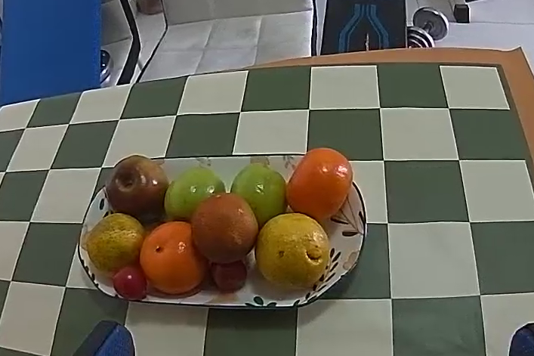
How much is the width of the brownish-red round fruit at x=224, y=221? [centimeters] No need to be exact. I'd put it at 5 cm.
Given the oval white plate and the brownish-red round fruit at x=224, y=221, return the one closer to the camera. the brownish-red round fruit
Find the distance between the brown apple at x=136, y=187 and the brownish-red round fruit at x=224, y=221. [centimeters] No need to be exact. They're about 11 cm apart.
